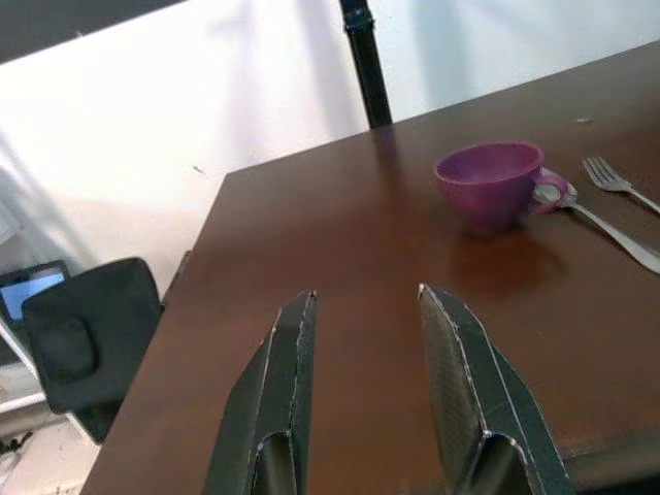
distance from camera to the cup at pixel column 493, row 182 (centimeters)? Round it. 34 cm.
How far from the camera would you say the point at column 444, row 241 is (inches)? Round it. 15 in.
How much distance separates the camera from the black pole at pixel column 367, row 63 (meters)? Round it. 0.84 m.
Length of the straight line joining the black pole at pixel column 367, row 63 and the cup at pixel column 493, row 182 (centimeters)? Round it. 59 cm.
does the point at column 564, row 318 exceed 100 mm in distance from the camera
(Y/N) Y.
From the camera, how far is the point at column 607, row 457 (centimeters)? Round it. 21 cm.
